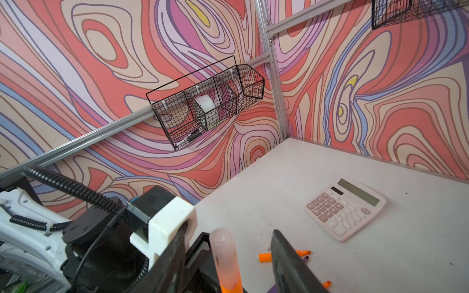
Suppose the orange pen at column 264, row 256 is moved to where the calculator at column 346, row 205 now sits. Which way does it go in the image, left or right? right
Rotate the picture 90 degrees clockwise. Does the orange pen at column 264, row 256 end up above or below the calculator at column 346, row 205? above
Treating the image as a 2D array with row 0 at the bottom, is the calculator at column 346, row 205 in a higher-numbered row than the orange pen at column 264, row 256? yes
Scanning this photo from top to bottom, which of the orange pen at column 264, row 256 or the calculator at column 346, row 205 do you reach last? the orange pen
